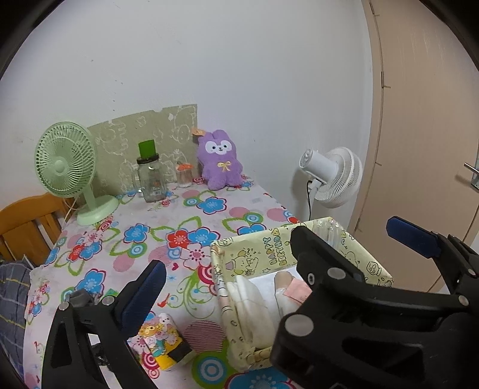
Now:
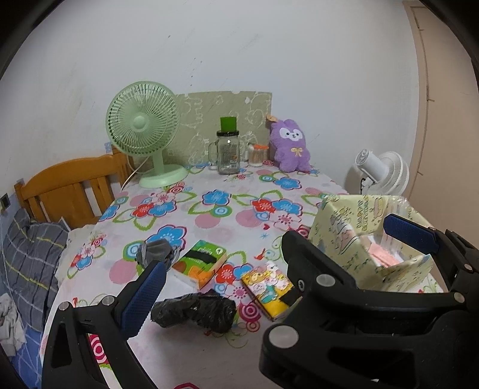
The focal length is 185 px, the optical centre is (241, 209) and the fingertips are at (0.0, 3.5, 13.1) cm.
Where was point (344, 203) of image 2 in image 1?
[242, 245]
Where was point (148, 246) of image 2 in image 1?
[71, 297]
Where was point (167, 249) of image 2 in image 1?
[85, 298]
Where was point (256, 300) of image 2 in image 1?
[151, 352]
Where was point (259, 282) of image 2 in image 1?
[150, 336]
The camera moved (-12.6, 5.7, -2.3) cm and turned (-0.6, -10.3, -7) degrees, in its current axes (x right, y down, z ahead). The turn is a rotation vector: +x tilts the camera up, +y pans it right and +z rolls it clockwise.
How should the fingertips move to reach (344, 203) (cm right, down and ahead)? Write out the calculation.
Match in image 1: (242, 245)
Lens distortion: too large to triangulate
Estimated depth ≈ 26.2 cm
Right of the camera ≈ 16.5 cm
Down from the camera ≈ -0.9 cm
Offset = (right, down, depth) - fingertips = (16.5, -0.9, 26.2) - (0.0, 3.5, 13.1) = (16.5, -4.4, 13.1) cm
Is that point where the fingertips would close? no
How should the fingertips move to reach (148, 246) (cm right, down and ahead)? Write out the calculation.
Match in image 1: (71, 297)
Lens distortion: too large to triangulate
Estimated depth ≈ 26.0 cm
Right of the camera ≈ -14.6 cm
Down from the camera ≈ 5.8 cm
Offset = (right, down, depth) - fingertips = (-14.6, 5.8, 26.0) - (0.0, 3.5, 13.1) = (-14.6, 2.3, 12.9) cm
Is that point where the fingertips would close? no
